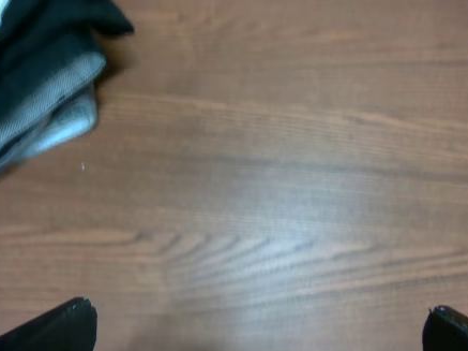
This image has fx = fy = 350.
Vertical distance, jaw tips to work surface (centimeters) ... 26.6
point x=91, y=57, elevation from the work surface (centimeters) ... 7.3
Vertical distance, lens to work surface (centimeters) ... 36.6
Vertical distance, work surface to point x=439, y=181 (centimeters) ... 0.0
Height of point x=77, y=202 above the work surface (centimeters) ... 0.0
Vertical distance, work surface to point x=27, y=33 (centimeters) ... 11.4
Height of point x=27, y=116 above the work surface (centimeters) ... 6.0
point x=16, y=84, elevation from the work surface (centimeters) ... 8.8
